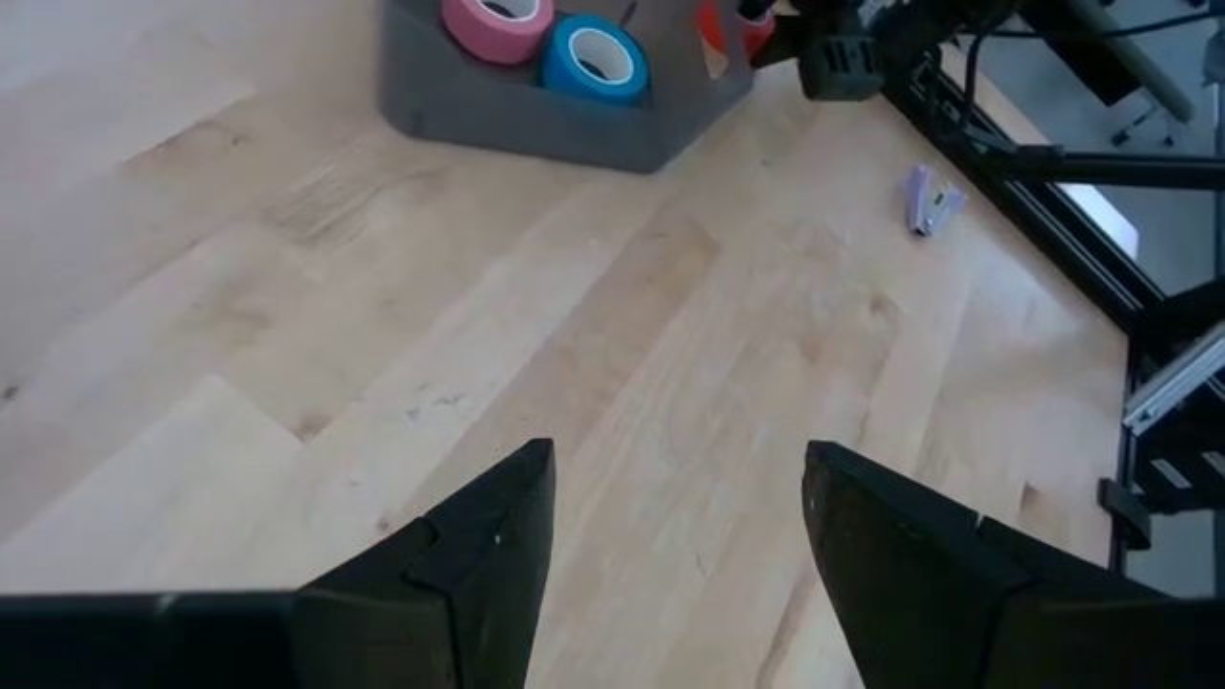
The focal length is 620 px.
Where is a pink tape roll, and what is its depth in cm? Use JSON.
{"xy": [500, 27], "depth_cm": 35.1}
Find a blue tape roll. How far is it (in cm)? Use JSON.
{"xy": [594, 54], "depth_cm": 38.3}
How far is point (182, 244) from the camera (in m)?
0.263
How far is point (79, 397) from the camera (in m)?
0.229
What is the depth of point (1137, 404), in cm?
54.2
